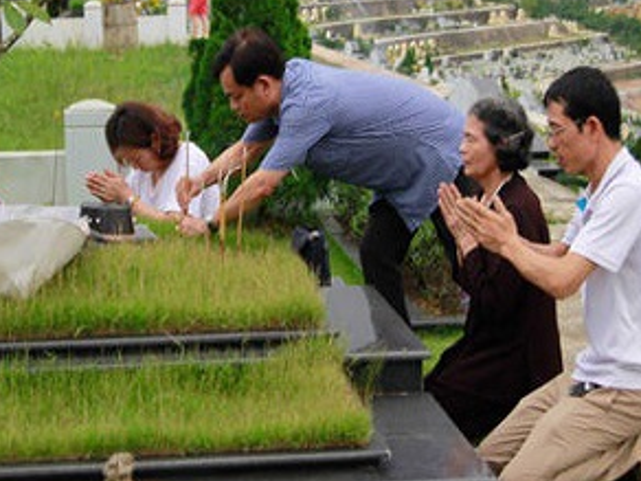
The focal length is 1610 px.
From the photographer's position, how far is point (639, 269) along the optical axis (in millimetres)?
5786

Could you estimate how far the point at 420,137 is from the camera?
7.22 meters

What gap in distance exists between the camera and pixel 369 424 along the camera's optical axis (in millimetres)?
5157

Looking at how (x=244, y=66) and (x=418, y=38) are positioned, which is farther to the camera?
(x=418, y=38)

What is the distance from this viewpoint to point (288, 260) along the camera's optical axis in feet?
21.6

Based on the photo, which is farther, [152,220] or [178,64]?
[178,64]

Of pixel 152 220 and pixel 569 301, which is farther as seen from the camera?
pixel 569 301

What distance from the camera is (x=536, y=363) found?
6.48 metres

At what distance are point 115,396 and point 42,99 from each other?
619 inches

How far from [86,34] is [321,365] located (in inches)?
1007

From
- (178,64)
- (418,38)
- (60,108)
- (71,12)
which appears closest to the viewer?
(60,108)

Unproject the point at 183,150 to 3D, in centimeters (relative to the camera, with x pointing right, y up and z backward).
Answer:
(-67, 44, -780)

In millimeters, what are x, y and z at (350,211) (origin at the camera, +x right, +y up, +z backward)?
(222, 216, -12207)

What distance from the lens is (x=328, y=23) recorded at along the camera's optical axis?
76.5 m

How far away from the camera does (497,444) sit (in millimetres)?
6253

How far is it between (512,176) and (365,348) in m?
1.03

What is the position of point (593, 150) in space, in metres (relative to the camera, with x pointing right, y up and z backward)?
(0.96, 0.32, -5.75)

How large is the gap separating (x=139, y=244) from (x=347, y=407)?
1.75 metres

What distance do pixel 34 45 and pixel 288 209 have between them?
60.6 feet

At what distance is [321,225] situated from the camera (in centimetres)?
1221

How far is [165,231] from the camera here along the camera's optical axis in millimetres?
7575

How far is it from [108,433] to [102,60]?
21896mm

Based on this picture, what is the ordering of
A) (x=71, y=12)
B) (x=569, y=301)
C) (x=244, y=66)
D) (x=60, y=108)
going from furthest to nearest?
(x=71, y=12) > (x=60, y=108) > (x=569, y=301) > (x=244, y=66)
